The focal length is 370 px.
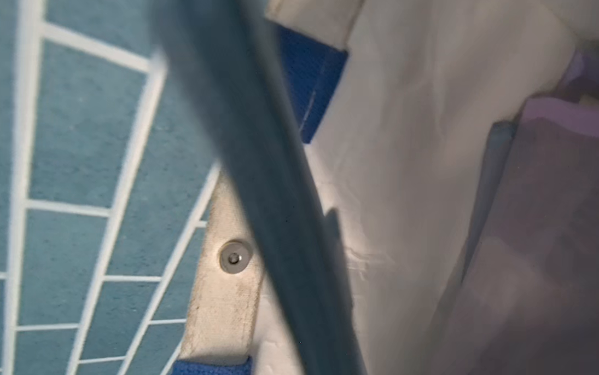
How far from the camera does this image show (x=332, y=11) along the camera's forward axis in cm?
13.0

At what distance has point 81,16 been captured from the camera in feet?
0.497

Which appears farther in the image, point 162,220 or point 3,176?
point 162,220

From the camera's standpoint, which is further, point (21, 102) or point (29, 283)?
point (29, 283)

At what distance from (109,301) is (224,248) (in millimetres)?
158

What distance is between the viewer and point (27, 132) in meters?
0.177

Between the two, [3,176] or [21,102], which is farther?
[3,176]

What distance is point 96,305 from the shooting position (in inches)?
10.83

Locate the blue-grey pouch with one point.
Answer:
(281, 226)

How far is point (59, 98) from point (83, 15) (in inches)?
1.44

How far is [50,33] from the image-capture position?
0.153 metres

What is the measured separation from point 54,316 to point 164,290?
6.9cm

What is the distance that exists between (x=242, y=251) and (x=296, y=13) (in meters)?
0.093

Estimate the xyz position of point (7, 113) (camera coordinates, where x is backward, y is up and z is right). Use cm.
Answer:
(-17.0, 2.6, -11.4)

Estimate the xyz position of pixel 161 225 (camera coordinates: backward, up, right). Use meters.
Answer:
(-0.236, -0.023, -0.081)

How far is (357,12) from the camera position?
0.130 metres

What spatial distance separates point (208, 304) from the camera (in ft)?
0.552

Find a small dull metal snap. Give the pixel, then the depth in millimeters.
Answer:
(232, 259), 168 millimeters

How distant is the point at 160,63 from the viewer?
0.555 feet
